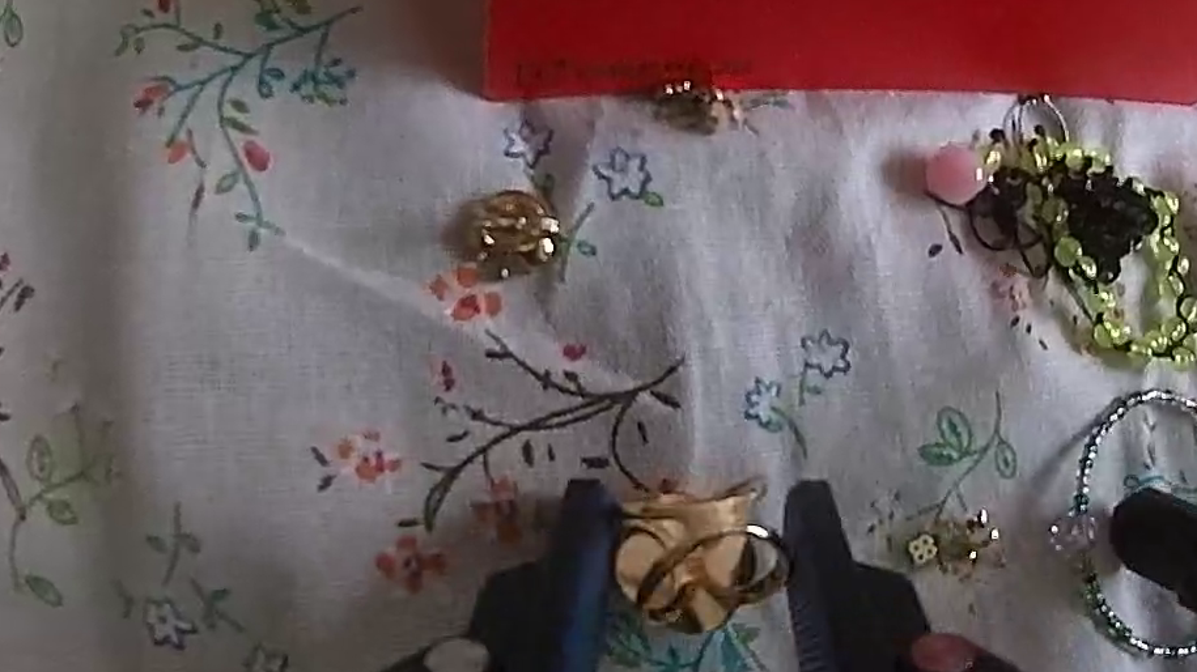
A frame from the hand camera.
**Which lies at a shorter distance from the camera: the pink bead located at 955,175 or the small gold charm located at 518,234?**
The small gold charm.

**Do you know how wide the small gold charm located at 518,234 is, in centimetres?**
1.4 centimetres.

